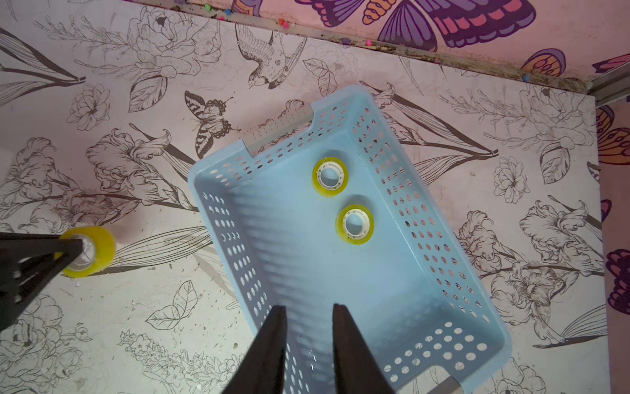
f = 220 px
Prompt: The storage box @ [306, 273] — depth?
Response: 11 in.

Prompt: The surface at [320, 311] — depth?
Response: 11 in.

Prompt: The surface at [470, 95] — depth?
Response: 14 in.

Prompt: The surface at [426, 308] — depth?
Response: 11 in.

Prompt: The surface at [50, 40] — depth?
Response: 13 in.

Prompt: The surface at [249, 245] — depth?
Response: 11 in.

